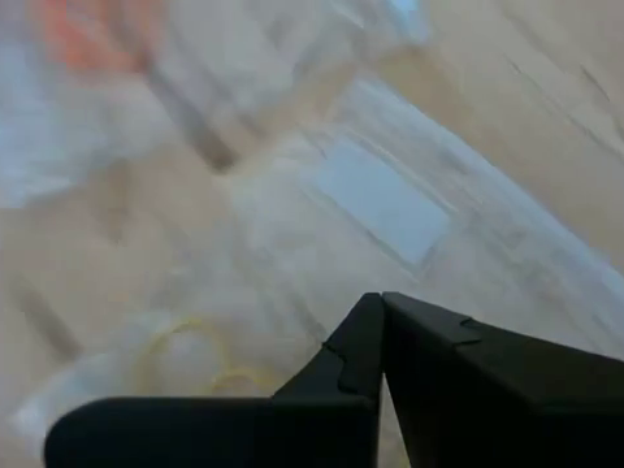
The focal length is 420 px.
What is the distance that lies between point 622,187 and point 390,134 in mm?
85

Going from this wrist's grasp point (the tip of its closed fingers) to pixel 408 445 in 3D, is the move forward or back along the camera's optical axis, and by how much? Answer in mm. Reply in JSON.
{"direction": "back", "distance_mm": 27}

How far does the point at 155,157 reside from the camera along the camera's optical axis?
151 millimetres

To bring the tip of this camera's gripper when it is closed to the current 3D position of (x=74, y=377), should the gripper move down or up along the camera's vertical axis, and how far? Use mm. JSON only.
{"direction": "down", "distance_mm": 26}

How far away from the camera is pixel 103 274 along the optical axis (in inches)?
5.62

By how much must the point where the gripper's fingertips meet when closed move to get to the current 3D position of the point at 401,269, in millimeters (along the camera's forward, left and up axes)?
(31, -12, 7)

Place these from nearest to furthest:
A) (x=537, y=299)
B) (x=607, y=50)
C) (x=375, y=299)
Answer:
(x=375, y=299)
(x=537, y=299)
(x=607, y=50)

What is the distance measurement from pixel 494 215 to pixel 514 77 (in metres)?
0.06

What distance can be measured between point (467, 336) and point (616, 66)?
0.480ft

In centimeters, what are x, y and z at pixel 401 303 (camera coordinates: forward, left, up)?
(9.4, -2.0, -1.6)

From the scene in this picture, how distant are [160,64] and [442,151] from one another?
0.11m

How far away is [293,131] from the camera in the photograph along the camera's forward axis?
0.15 metres

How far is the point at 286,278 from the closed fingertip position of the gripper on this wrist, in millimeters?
41

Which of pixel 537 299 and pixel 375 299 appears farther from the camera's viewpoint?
pixel 537 299

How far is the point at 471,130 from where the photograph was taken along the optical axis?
0.490ft

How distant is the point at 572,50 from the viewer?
15.5 centimetres

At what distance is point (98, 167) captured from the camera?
15.1 centimetres

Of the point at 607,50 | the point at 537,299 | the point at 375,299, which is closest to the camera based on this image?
the point at 375,299

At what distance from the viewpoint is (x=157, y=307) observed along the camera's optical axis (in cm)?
14.0

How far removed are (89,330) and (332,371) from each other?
10.7 cm

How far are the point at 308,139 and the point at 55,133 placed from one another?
0.09m

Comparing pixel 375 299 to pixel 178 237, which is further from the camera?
pixel 178 237

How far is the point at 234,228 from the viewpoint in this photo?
0.474 feet

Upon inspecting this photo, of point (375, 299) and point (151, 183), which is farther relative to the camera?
point (151, 183)

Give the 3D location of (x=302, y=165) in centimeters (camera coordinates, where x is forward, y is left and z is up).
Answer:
(14.8, 0.3, 2.4)

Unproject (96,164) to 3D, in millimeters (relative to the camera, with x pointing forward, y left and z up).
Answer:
(151, 75, 24)

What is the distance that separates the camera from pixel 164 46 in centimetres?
16.0
